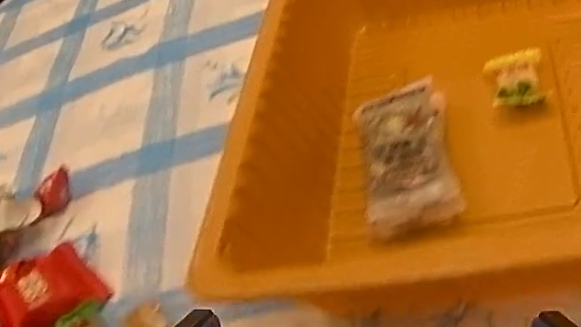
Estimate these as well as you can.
Counting pixel columns from the left edge, does the small yellow-green candy at (518, 77) sit in a lower-numbered column than the silver packet at (407, 158)? Format: JSON
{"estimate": "no"}

If this image had been mistakenly mirrored left-to-right, on which side of the small yellow-green candy at (518, 77) would the silver packet at (407, 158) appear, right or left? Format: JSON
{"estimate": "right"}

